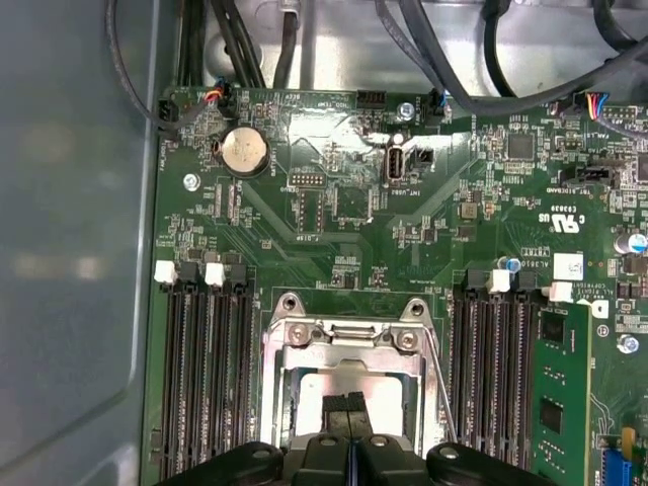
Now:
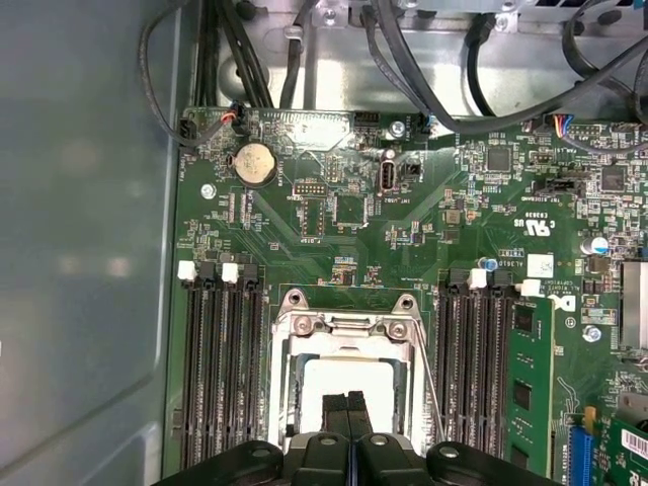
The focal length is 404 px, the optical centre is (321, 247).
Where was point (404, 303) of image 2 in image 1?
[414, 309]
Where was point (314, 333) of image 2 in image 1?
[311, 343]
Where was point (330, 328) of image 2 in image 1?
[330, 337]
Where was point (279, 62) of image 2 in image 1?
[273, 39]
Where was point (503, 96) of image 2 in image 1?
[524, 76]
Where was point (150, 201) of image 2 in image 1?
[122, 192]
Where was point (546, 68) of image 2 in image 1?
[572, 44]
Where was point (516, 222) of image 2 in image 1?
[541, 217]
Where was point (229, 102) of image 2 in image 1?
[215, 81]
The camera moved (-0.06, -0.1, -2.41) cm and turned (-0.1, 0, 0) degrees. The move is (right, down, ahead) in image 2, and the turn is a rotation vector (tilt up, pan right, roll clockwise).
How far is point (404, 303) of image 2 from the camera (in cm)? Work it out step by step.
Match in image 1: (414, 309)
Lens distortion: small
Without the rotation = (414, 309) rotated by (0.1, 0, 0) degrees = (414, 308)
Shift in x = 414 - 404 = 10 px
Pixels from centre = 414 - 321 = 93 px
Depth = (focal length * move right - pixels from centre * move ahead) / shift = (404 * (-0.06) - 93 * (-2.41)) / 10 = (-24.24 - (-224.13)) / 10 = 199.89 / 10 = 20.0 cm
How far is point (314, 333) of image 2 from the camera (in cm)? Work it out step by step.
Match in image 1: (311, 343)
Lens distortion: small
Without the rotation = (311, 343) rotated by (0.1, 0, 0) degrees = (311, 342)
Shift in y = 342 - 333 = 9 px, too small to triangulate
Depth by eye ≈ 19.4 cm
